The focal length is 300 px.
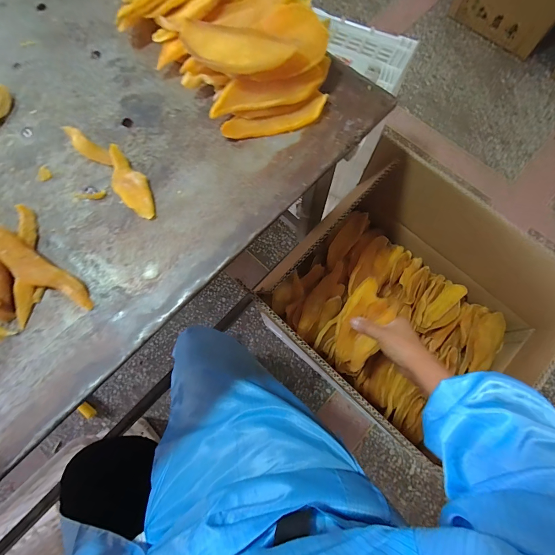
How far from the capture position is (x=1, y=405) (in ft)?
0.919

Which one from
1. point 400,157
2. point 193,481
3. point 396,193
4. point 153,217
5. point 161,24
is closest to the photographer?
point 153,217

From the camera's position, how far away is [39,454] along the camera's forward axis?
3.067 feet

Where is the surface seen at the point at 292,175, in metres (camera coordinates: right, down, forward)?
(0.017, -0.116, 0.339)

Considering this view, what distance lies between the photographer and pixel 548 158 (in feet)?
4.052

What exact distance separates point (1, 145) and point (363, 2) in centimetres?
188.7

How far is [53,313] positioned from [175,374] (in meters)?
0.312

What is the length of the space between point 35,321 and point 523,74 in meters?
1.999

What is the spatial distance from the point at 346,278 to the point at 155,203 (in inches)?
15.24

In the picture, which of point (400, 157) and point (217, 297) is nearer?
point (400, 157)

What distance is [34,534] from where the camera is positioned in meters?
0.801

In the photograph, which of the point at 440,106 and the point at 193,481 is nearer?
the point at 193,481

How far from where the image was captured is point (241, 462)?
418 mm

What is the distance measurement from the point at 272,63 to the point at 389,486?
1.102m

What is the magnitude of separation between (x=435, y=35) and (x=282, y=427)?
73.50 inches

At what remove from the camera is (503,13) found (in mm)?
1335

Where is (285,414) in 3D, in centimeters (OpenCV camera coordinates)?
(1.2, 20.9, 45.5)

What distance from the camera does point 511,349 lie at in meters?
0.547

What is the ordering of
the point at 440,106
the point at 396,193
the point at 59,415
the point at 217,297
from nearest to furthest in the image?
the point at 59,415 → the point at 396,193 → the point at 217,297 → the point at 440,106

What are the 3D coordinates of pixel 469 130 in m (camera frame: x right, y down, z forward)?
(0.828, -0.635, 1.284)

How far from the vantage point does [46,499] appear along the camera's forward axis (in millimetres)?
607

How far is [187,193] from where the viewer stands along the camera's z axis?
0.341m

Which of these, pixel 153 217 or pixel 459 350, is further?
pixel 459 350
